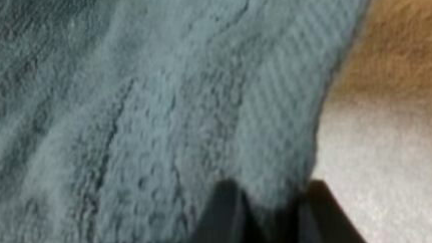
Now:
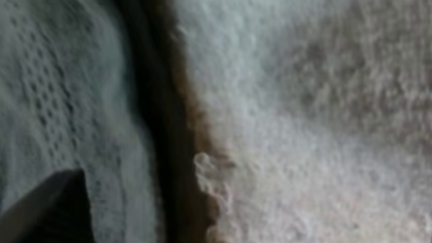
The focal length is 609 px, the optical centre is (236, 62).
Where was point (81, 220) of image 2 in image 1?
on the gripper
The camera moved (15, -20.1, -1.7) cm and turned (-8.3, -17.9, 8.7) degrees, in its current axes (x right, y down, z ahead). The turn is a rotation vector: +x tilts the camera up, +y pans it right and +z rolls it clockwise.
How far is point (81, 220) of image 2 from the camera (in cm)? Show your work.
In image 1: it moves with the camera, so can't triangulate
Depth ≈ 9.0 cm
